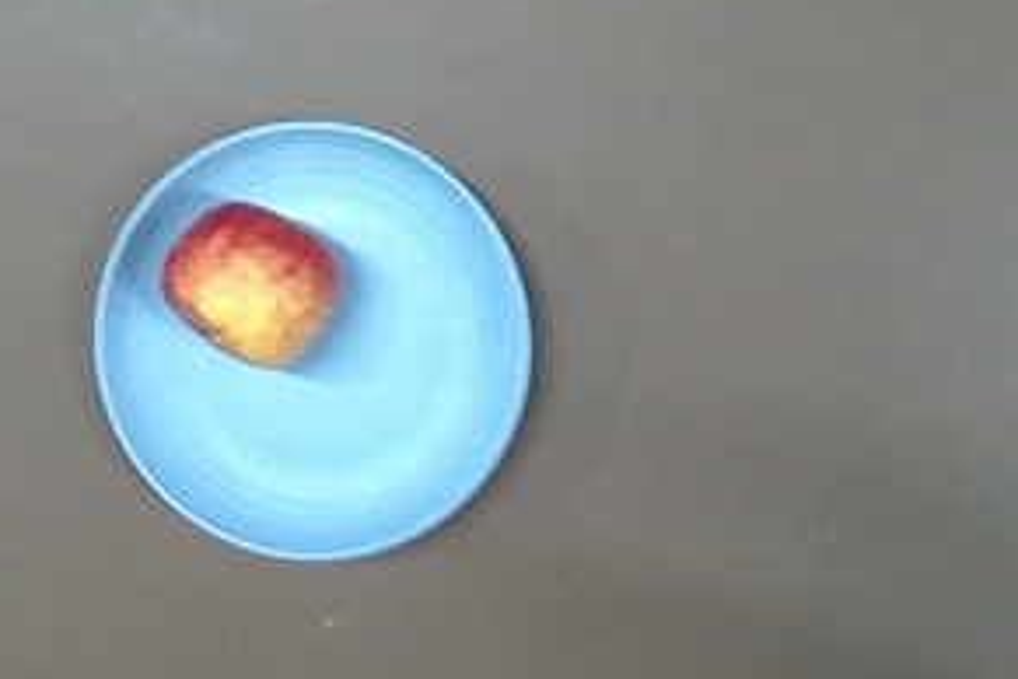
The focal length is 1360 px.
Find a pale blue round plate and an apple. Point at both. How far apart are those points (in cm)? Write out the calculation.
Pale blue round plate: pixel (341, 456), depth: about 63.9 cm
Apple: pixel (246, 281), depth: about 54.2 cm
Difference across the image: about 8.8 cm
Depth difference = 63.9 - 54.2 = 9.7 cm
Total distance = sqrt(difference across the image^2 + depth difference^2) = sqrt(8.8^2 + 9.7^2) = 13.1 cm
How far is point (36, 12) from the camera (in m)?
0.650
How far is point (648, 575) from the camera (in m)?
0.631
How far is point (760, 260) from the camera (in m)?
0.614
